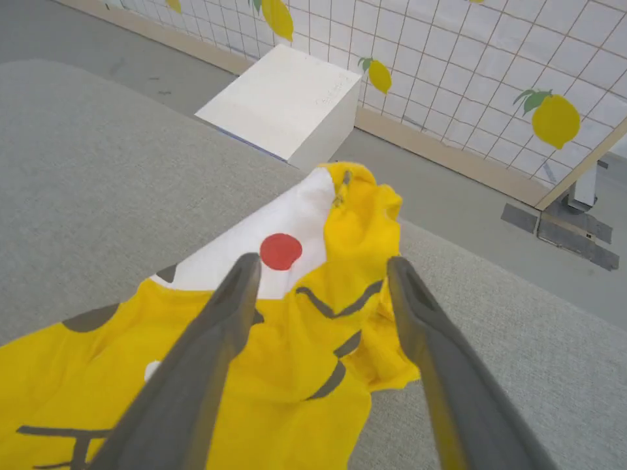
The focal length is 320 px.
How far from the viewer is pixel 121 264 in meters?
0.220

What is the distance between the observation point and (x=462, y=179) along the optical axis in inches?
29.47

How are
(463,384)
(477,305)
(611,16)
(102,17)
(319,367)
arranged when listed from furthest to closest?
(102,17) → (611,16) → (477,305) → (319,367) → (463,384)

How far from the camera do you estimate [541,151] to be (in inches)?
23.46

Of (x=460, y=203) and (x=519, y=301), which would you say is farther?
(x=460, y=203)

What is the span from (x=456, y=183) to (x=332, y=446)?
0.704 m

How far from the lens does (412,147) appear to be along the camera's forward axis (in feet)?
2.481

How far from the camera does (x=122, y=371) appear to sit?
15.8cm

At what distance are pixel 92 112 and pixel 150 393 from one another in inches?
13.61

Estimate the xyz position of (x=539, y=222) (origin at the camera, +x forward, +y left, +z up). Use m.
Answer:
(0.696, -0.495, 0.028)

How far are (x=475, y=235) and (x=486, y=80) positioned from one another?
0.995 feet

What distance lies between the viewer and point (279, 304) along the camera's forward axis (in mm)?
167

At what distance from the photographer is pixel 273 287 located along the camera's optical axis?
16.8 centimetres

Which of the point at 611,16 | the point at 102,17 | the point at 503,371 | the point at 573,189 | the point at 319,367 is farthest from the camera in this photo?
the point at 102,17

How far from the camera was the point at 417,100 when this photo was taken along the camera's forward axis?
0.656 m

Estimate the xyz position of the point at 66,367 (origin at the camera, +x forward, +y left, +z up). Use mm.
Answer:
(164, 129, -69)

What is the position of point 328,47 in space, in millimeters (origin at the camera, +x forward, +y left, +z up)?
(673, -34, 396)

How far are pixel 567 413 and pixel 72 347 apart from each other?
0.286m

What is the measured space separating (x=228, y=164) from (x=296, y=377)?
0.189 metres

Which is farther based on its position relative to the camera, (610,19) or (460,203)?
(460,203)

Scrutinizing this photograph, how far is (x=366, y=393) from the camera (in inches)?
6.74

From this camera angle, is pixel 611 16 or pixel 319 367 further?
pixel 611 16

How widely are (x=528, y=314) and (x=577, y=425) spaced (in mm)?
70
